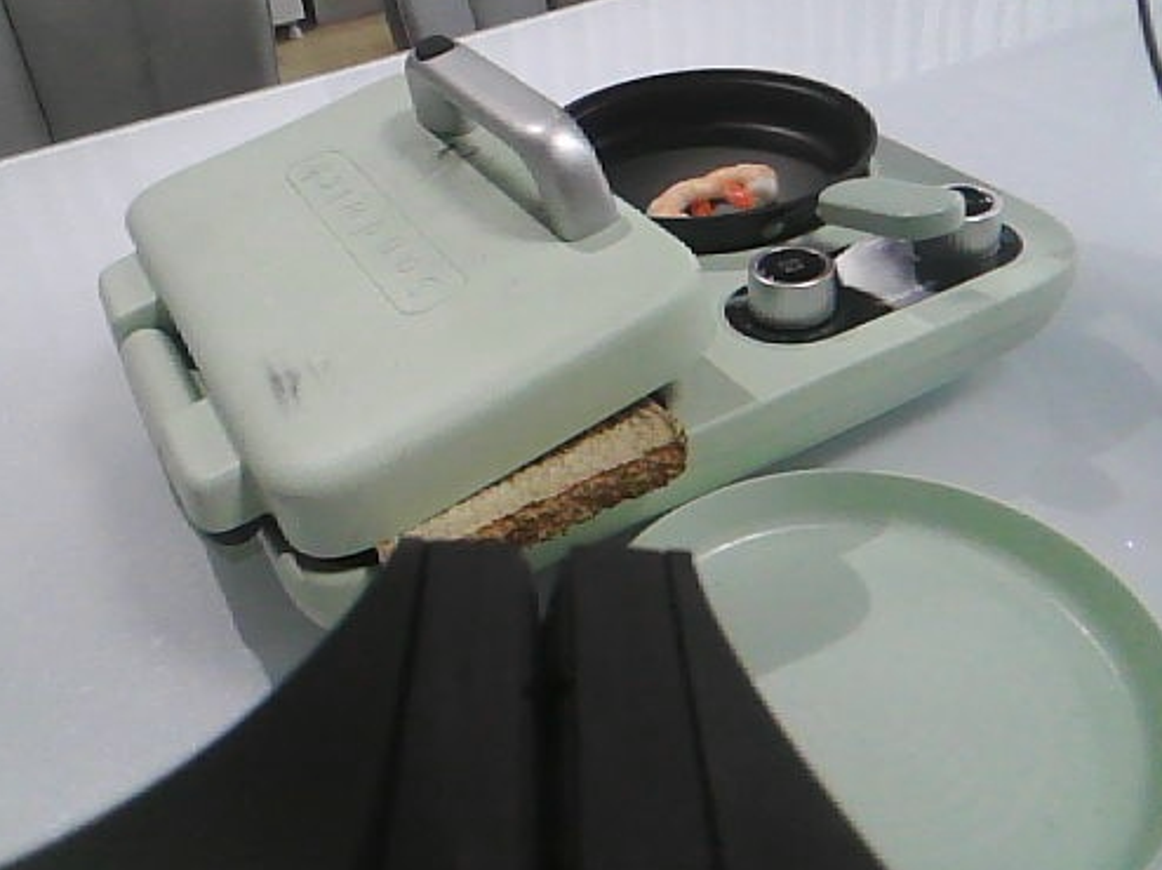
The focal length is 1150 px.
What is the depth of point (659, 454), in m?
0.379
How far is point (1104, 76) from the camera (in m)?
0.745
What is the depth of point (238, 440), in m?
0.376
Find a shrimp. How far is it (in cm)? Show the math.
Pixel: (742, 186)
Edges: (650, 202), (776, 180)
Size in the image = sqrt((776 - 650)^2 + (202 - 180)^2) = 128 px
Physical size: about 5.9 cm
Depth = focal length * physical size / size in the image = 1150 * 5.9 / 128 = 53.0 cm
